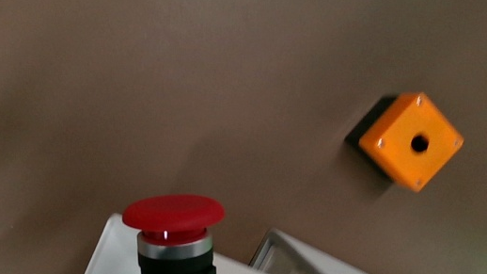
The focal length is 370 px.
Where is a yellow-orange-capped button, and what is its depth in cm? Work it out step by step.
Location: (411, 141)
Opposite edges: (384, 170), (439, 111)
Apparent size = sqrt((439 - 384)^2 + (170 - 111)^2) = 81 px
Real size: about 8.2 cm
Distance = focal length * real size / apparent size = 370 * 8.2 / 81 = 37.5 cm
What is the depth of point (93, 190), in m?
0.410
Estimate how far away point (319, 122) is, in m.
0.427
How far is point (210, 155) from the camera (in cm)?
41.9
